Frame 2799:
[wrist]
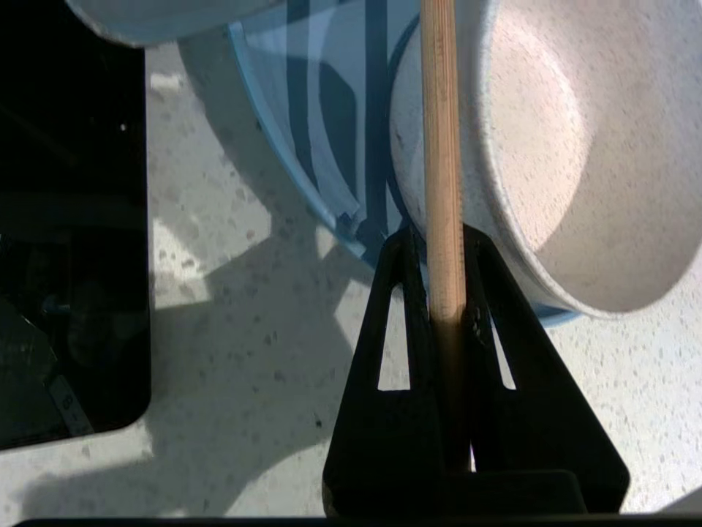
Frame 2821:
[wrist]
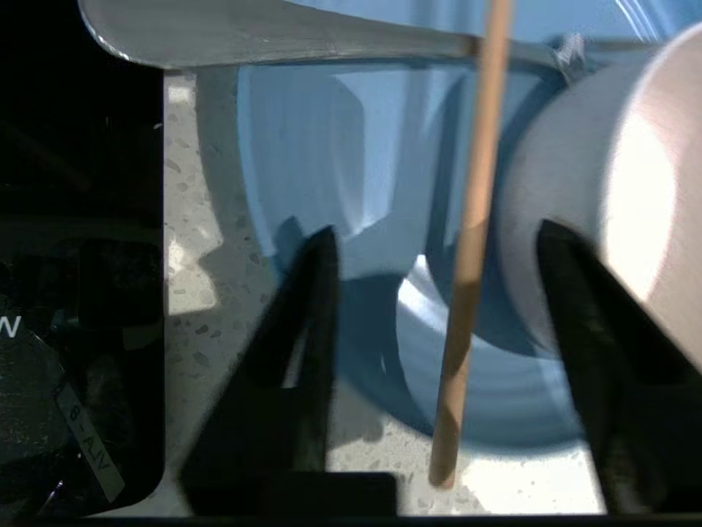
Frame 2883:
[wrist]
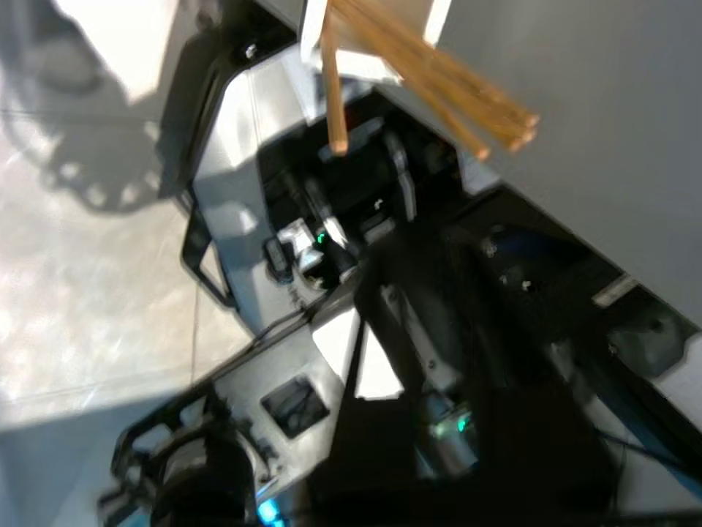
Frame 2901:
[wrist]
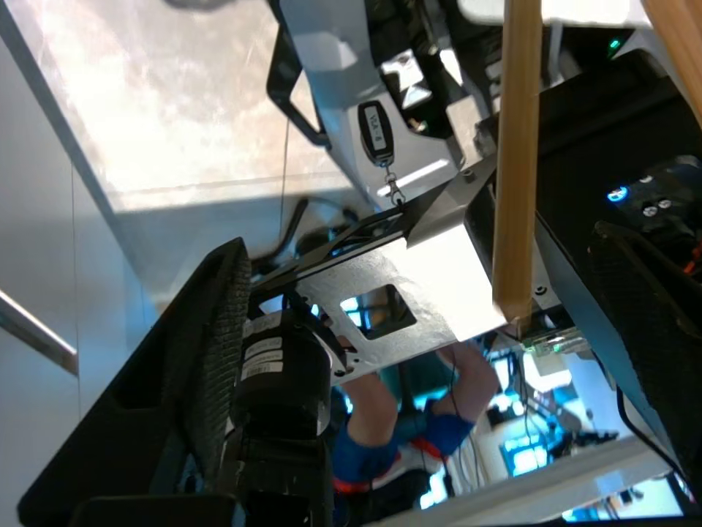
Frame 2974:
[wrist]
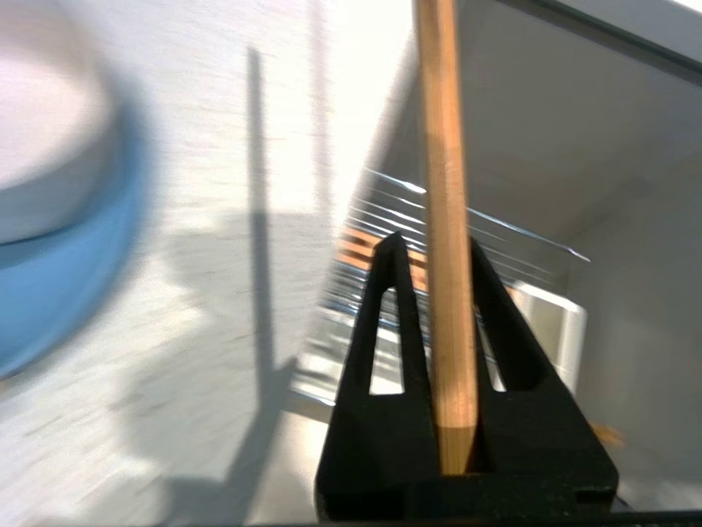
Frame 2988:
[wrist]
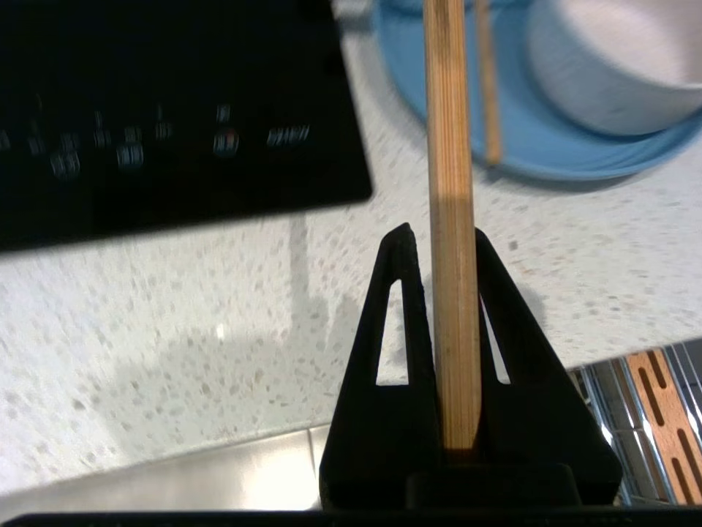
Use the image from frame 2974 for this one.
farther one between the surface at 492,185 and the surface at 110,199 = surface at 492,185
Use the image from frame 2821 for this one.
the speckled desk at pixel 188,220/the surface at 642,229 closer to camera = speckled desk at pixel 188,220
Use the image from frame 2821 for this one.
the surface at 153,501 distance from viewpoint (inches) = 4.7
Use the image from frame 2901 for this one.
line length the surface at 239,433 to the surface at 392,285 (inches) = 7.1
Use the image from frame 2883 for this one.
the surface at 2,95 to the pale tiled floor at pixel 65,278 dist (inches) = 12.7
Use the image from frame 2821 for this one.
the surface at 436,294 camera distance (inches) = 6.0
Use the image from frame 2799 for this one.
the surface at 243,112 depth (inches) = 5.7
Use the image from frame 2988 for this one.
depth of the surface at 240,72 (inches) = 10.1
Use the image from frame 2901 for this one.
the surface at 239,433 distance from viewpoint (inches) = 15.0
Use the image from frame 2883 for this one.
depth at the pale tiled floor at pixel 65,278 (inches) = 35.1
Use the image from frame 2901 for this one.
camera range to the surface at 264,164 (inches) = 42.5
